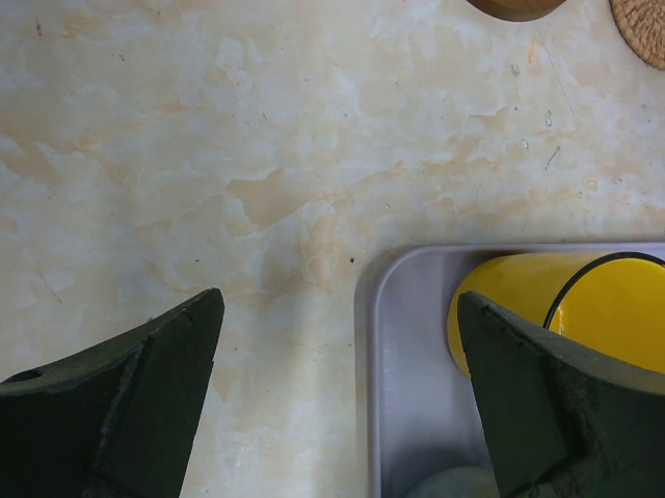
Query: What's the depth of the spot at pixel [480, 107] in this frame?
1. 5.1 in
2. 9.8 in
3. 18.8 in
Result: 2. 9.8 in
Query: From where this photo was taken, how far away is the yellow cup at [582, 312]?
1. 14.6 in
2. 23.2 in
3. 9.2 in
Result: 3. 9.2 in
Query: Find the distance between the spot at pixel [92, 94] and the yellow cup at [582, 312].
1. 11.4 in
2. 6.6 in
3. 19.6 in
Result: 1. 11.4 in
